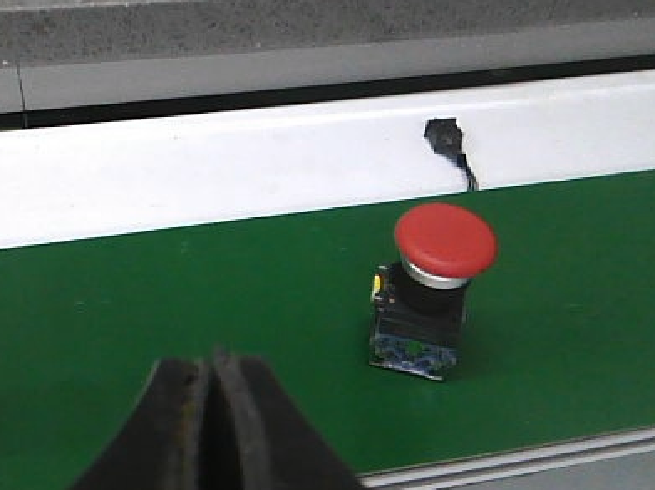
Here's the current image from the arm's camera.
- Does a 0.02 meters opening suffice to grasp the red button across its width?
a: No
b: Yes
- a
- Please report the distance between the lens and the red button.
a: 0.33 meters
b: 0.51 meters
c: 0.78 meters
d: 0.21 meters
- a
